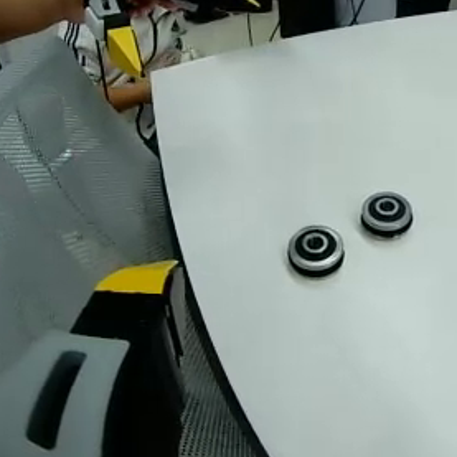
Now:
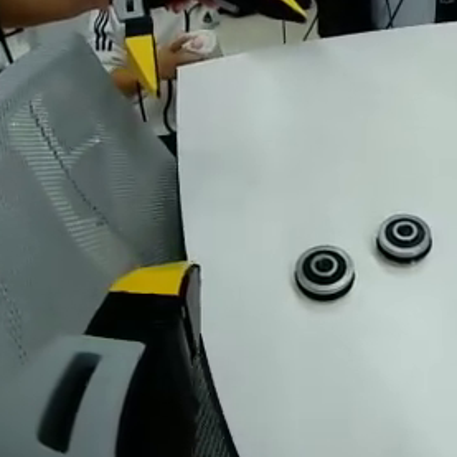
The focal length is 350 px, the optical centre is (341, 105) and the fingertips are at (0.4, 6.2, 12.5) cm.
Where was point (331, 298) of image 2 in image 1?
[323, 273]
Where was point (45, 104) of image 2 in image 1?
[32, 111]
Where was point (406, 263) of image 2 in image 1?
[390, 236]
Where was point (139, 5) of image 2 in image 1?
[114, 4]
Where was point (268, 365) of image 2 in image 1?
[270, 341]
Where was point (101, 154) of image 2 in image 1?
[86, 158]
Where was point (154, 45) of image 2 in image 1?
[135, 41]
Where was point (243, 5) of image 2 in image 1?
[204, 4]
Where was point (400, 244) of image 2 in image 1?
[383, 219]
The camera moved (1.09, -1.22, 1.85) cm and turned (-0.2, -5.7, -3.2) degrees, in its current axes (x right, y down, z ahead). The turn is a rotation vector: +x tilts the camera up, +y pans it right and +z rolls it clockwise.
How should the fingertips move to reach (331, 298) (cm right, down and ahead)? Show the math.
In image 1: (323, 273)
Lens distortion: too large to triangulate
Depth by eye ≈ 21.9 cm
Right of the camera ≈ -0.7 cm
Down from the camera ≈ 13.5 cm
From the fingertips = (right, down, depth) - fingertips = (-0.7, 13.5, 21.9) - (0.4, 6.2, 12.5) = (-1.1, 7.3, 9.4) cm
Between the fingers? no
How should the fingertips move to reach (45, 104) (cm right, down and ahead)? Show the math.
In image 1: (32, 111)
Lens distortion: too large to triangulate
Depth by eye ≈ 20.7 cm
Right of the camera ≈ -23.9 cm
Down from the camera ≈ -0.1 cm
From the fingertips = (right, down, depth) - fingertips = (-23.9, -0.1, 20.7) - (0.4, 6.2, 12.5) = (-24.3, -6.3, 8.2) cm
Between the fingers? no
